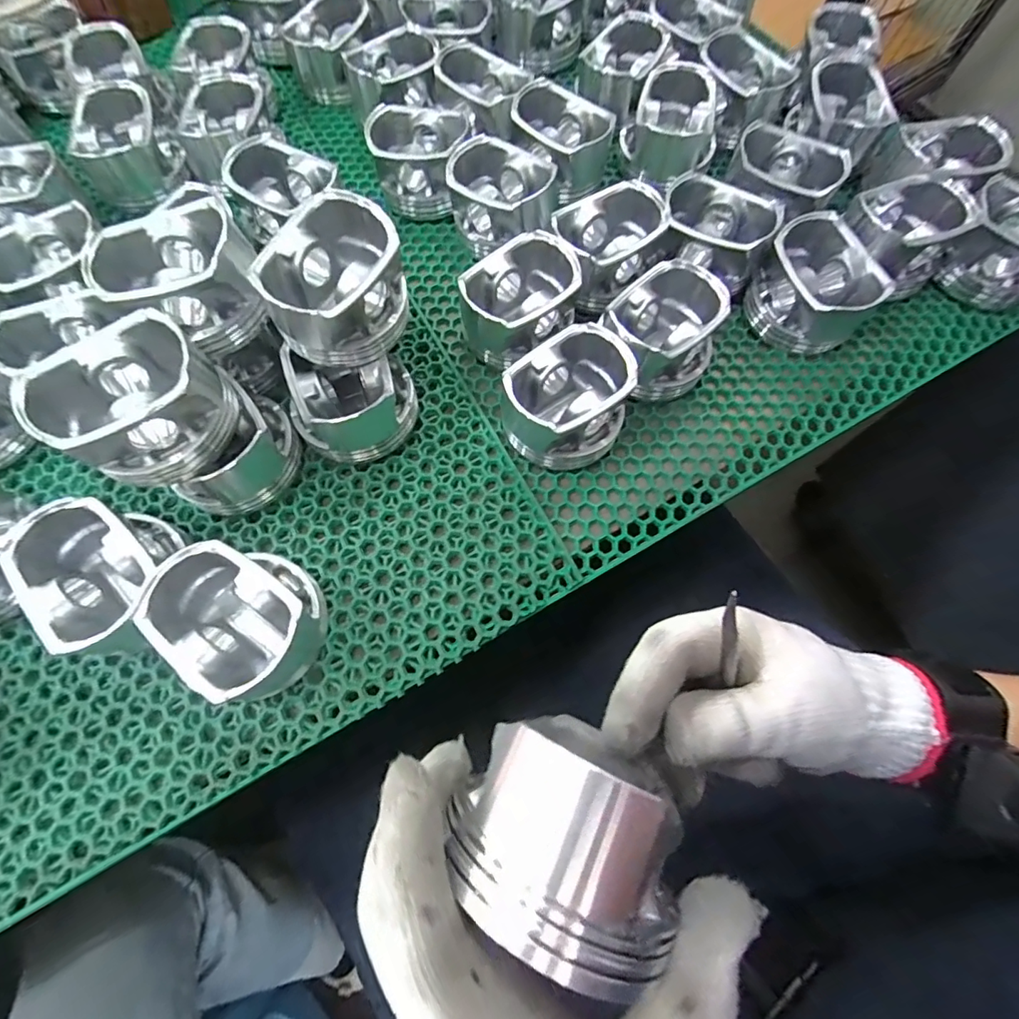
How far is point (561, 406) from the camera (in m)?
0.277
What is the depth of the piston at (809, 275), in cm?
33.7
